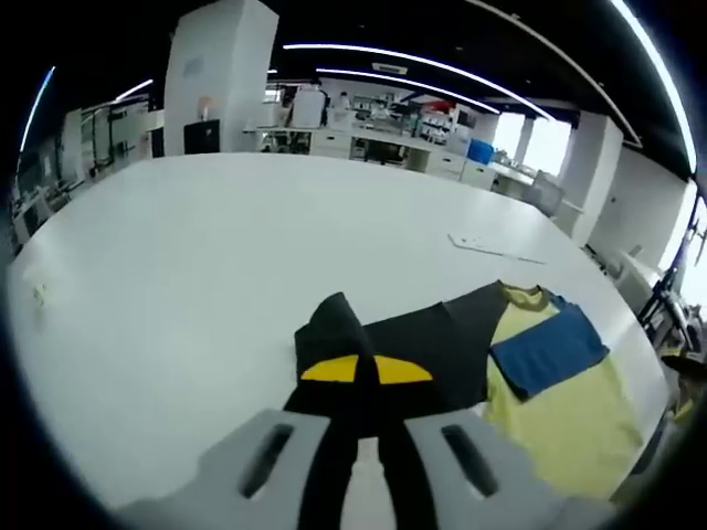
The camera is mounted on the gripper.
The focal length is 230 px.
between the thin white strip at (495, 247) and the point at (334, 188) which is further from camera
The point at (334, 188).
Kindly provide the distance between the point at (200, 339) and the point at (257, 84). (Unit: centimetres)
310.5 centimeters.
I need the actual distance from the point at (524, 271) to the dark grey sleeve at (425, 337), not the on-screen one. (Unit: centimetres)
33.4 centimeters.
